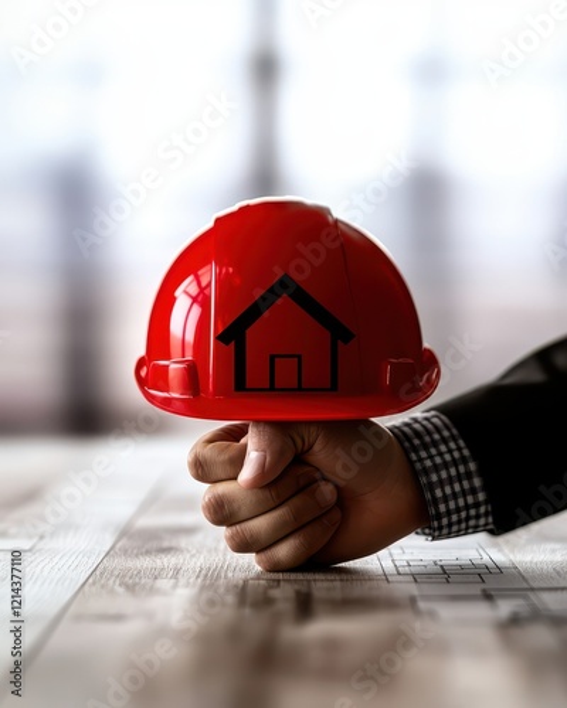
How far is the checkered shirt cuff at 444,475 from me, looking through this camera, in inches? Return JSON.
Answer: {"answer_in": 34.8}
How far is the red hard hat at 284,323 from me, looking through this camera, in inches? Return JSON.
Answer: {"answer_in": 31.7}
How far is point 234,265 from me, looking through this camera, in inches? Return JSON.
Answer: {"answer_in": 32.2}
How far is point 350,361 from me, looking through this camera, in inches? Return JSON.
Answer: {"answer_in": 32.1}
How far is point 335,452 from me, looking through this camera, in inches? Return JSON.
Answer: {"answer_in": 33.5}
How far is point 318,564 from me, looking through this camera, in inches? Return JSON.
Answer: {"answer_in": 34.6}
